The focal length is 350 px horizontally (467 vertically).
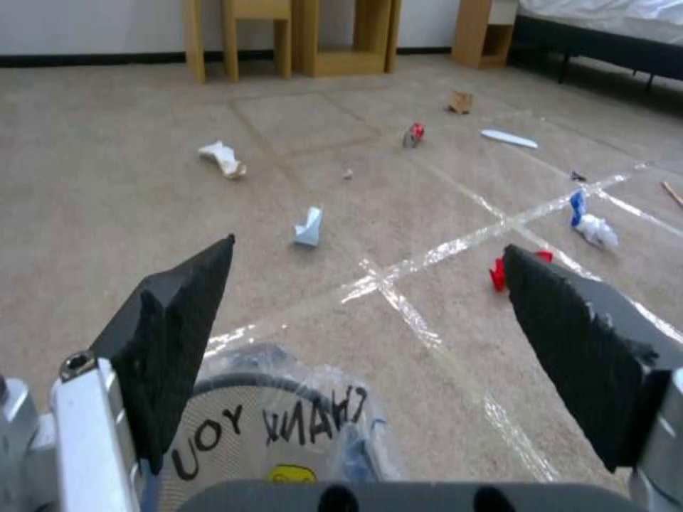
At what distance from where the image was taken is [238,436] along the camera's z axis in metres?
0.314

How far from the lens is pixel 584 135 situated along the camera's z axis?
1887 millimetres

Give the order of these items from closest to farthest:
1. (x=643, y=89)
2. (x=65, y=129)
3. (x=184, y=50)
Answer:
(x=65, y=129)
(x=184, y=50)
(x=643, y=89)

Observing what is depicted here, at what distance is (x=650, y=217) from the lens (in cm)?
124.0

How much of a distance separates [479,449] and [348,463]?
1.314 ft

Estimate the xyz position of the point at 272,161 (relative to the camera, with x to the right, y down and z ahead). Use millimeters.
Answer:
(-253, -258, 1289)

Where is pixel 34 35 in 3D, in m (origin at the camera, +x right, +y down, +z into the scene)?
(-1.594, -0.852, 1.793)

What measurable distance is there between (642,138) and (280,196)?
2.083 m

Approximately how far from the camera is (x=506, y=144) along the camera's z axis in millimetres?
1660

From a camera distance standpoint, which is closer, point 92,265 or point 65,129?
point 92,265

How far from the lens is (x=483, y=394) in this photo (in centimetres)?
65.4

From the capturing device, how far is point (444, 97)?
84.80 inches

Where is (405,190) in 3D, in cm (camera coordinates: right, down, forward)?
(22.5, -16.7, 121.5)

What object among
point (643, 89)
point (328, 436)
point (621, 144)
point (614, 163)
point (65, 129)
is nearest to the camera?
point (328, 436)

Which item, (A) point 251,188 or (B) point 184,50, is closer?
(A) point 251,188

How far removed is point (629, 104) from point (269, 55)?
2601 millimetres

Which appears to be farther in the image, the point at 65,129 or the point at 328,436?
the point at 65,129

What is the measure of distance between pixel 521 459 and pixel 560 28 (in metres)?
3.118

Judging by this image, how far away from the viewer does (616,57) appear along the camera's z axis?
8.270 feet

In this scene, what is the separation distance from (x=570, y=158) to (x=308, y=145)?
3.985 feet

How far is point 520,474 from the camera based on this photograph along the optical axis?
55.6cm

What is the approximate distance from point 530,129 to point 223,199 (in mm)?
1636

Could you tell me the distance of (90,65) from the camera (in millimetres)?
1959
